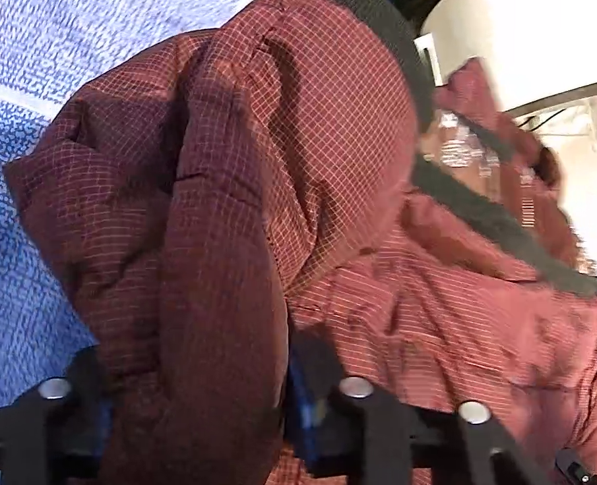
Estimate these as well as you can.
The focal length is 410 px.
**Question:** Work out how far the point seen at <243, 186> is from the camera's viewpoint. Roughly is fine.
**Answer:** Approximately 9 centimeters.

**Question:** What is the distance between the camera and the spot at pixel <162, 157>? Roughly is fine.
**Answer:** Approximately 10 centimeters.

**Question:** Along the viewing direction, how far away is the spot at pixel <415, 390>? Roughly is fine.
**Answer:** Approximately 16 centimeters.

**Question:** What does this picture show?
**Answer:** It shows a close-up of crumpled maroon checked fabric with dark green edging, next to a blue textured cloth, with dark gripper parts at the bottom.

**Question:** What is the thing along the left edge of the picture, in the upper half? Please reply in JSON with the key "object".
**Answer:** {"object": "blue textured cloth, like a towel"}

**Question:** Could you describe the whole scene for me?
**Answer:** A reddish-maroon fabric item with a fine grid pattern and dark green trim fills most of the view, with a thick fold of it bunched up on the left. Blue textured cloth that looks like a towel shows along the left side, and a pale surface is visible at the upper right. Dark gripper parts with light round tips, out of focus, reach in along the bottom edge.

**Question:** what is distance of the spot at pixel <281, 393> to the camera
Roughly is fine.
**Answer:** Approximately 9 centimeters.

